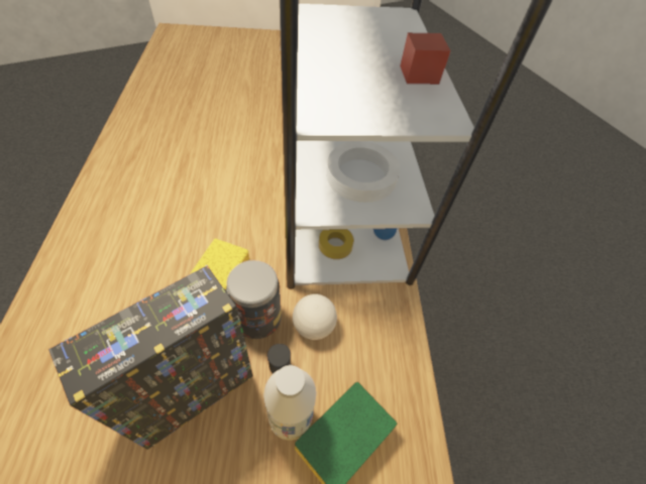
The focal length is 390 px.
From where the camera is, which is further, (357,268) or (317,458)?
(357,268)

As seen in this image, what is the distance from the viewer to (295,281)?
0.636 metres

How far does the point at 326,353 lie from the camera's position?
583mm

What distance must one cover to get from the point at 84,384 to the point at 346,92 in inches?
15.68

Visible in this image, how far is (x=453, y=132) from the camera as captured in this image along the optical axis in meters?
0.422

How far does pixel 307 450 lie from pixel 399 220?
319mm

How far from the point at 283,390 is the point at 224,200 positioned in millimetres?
455

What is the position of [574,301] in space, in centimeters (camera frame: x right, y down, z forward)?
(107.0, 25.5, 164.2)

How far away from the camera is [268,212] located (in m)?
0.743

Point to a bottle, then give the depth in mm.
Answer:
[290, 401], 409 mm

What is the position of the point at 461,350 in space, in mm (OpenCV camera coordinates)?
(531, 415, 1479)

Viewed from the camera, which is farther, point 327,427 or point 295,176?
point 327,427

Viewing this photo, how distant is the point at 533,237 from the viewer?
1.844 meters

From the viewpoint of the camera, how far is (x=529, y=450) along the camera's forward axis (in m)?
1.283

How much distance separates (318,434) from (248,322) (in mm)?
170

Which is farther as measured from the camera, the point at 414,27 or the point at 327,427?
the point at 414,27

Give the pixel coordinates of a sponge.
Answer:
(345, 436)

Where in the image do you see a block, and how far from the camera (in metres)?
[424,58], 0.451 metres

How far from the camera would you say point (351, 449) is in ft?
1.564

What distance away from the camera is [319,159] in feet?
1.988
